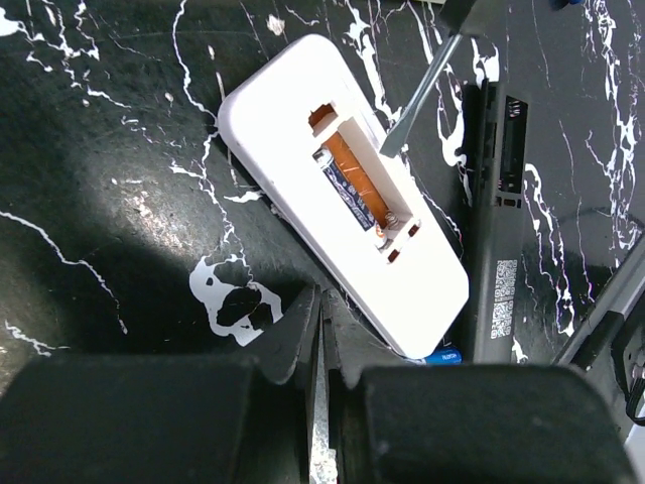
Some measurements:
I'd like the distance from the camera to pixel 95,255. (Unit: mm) about 111 mm
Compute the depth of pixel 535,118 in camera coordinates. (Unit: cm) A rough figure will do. about 23 cm
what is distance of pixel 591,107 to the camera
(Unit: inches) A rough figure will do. about 10 in
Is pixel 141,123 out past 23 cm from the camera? no
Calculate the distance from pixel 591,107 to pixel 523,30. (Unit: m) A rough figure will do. about 0.09 m
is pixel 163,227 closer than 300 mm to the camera yes
